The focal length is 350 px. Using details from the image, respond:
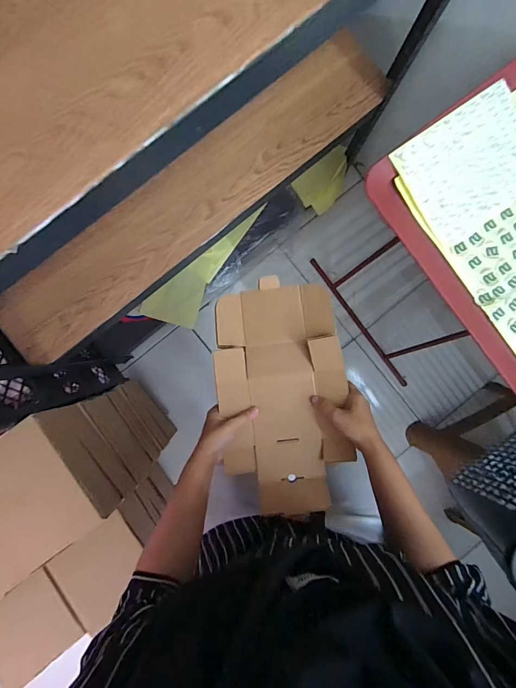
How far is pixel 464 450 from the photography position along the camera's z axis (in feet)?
3.48

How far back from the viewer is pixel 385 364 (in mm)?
1240

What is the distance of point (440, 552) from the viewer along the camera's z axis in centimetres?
39.0

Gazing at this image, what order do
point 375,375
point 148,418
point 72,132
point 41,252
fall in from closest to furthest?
point 72,132 < point 41,252 < point 148,418 < point 375,375

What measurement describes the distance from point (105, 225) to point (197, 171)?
22.5 cm

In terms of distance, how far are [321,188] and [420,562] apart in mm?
989

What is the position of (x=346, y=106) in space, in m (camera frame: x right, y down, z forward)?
(0.179, -0.482, 0.715)

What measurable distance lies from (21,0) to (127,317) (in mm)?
728

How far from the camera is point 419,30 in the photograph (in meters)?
0.57

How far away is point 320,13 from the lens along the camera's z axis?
343 millimetres

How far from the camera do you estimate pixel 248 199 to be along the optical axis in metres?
0.70

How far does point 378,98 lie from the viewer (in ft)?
2.31

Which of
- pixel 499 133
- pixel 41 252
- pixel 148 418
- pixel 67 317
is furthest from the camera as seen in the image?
pixel 148 418

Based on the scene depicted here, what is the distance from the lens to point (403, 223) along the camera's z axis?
20.89 inches

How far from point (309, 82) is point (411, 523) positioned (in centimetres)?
81.6

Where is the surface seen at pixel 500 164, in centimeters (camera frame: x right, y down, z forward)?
(36.9, -27.2, 53.5)

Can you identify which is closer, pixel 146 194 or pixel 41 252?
pixel 41 252

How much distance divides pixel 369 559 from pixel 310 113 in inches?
31.49

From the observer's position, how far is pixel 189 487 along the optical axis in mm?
487

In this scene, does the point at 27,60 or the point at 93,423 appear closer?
the point at 27,60

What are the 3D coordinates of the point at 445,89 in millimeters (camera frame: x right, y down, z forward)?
(419, -569, 786)

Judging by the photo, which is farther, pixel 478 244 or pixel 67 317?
pixel 67 317

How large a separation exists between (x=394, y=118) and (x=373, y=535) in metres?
0.91
